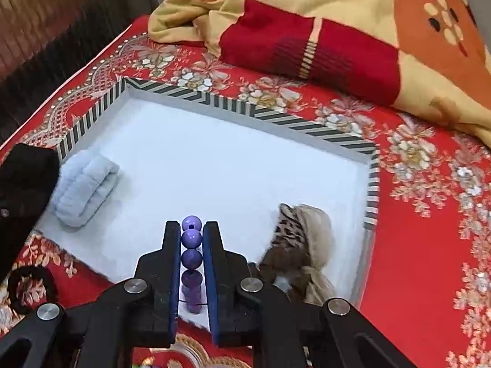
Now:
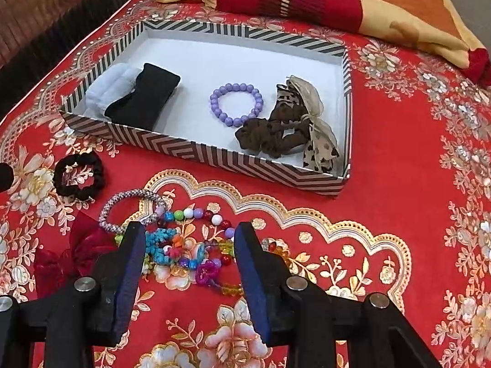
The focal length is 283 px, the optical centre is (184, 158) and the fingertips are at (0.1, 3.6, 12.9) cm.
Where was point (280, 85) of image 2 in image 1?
[284, 205]
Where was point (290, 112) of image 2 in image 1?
[288, 258]
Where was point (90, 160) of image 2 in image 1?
[45, 276]
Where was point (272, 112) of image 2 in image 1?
[266, 253]
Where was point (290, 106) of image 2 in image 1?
[291, 246]
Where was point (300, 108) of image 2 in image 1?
[302, 255]
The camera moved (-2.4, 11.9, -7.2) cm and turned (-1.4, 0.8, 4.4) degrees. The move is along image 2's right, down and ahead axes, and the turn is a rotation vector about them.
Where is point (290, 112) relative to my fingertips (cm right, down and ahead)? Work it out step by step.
Match in image 1: (288, 258)
Lens distortion: too large to triangulate
Estimated depth ≈ 28.1 cm
Right of the camera ≈ 11.1 cm
Down from the camera ≈ -4.8 cm
From the fingertips = (right, down, depth) − fingertips = (11.1, -4.8, 28.1) − (0.1, 3.6, 12.9) = (11.0, -8.4, 15.2) cm
Would closing now pinch that exact spot? no
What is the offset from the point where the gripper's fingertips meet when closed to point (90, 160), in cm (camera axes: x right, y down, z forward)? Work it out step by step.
Match in image 1: (45, 276)
Lens distortion: too large to triangulate
Estimated depth ≈ 30.4 cm
Right of the camera ≈ -10.6 cm
Down from the camera ≈ 0.3 cm
From the fingertips = (right, down, depth) − fingertips = (-10.6, 0.3, 30.4) − (0.1, 3.6, 12.9) = (-10.7, -3.3, 17.5) cm
Would closing now pinch that exact spot? no
